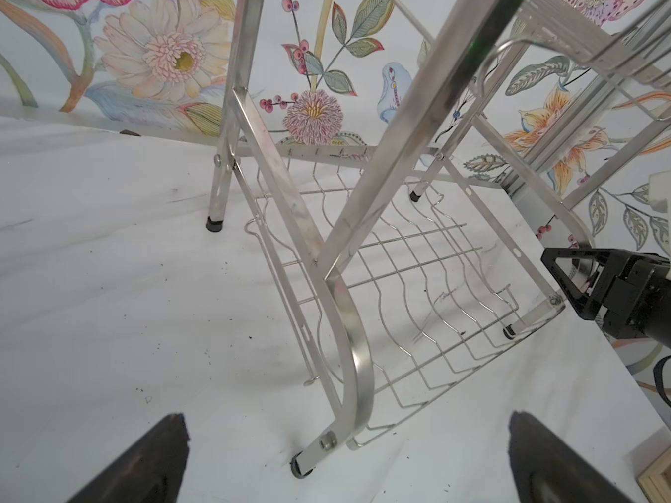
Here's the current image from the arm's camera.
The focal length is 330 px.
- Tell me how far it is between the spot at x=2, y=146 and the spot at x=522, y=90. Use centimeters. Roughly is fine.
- It comes to 69 cm.
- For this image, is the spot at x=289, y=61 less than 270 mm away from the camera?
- no
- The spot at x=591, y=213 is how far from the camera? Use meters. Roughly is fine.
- 0.59 m.
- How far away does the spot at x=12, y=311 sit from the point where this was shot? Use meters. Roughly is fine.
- Maybe 0.25 m.
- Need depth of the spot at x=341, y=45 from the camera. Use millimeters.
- 433 mm or so.
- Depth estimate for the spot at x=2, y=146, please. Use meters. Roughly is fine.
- 0.33 m or so.
